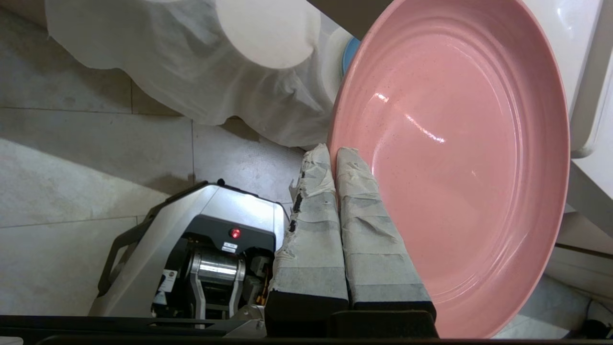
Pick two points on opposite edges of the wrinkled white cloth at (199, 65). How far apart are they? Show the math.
Actual size ≈ 54.6 cm
Endpoints: (64, 47), (321, 82)
Apparent size = √((321 - 64)² + (82 - 47)²) = 259 px
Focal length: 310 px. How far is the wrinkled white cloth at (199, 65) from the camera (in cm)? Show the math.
Distance from the camera = focal length × actual size / apparent size = 310 × 54.6 / 259 = 65.4 cm
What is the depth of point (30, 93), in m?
0.854
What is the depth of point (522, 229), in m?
0.206
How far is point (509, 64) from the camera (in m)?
0.191
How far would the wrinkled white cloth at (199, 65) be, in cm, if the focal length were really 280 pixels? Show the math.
Distance from the camera = focal length × actual size / apparent size = 280 × 54.6 / 259 = 59.0 cm
